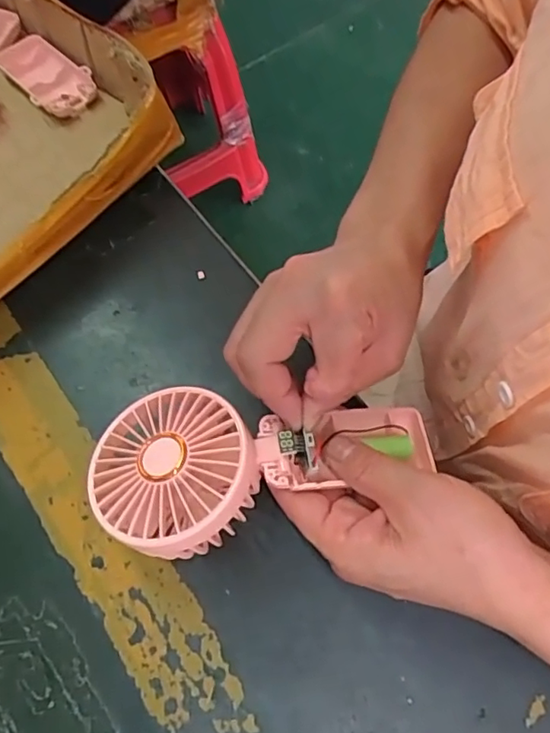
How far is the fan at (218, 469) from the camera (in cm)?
30.7
